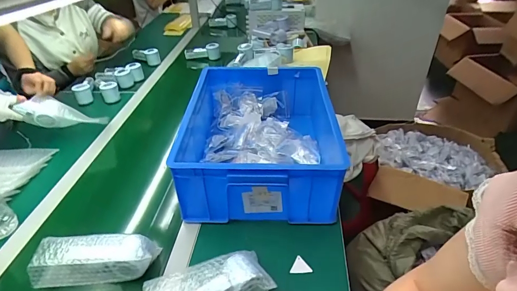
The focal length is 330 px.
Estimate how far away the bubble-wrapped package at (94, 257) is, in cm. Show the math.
Endpoints: (29, 263), (158, 255)
Real span ≈ 23.8 cm
Span in the image = √((158 − 29)² + (263 − 255)²) = 129 px
Depth = focal length × real span / span in the image = 330 × 23.8 / 129 = 60.9 cm
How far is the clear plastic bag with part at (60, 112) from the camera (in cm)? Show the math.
Endpoints: (22, 117), (108, 117)
Real span ≈ 24.3 cm
Span in the image = 108 − 22 = 86 px
Depth = focal length × real span / span in the image = 330 × 24.3 / 86 = 93.2 cm
